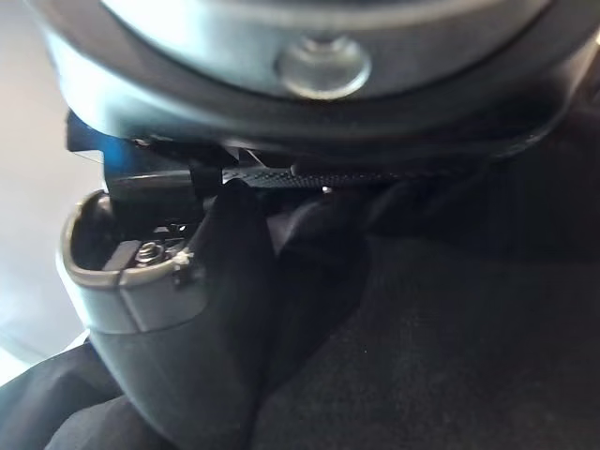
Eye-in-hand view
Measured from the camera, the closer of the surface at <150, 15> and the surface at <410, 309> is the surface at <150, 15>.
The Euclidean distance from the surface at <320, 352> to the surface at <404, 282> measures 3 cm.
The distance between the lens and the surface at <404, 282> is 8 cm.
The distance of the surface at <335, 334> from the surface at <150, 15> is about 7 cm.
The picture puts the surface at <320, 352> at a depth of 6 cm.
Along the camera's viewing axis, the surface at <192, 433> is 5 cm out.
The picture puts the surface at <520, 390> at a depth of 5 cm.
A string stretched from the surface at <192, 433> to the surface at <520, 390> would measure 6 cm.
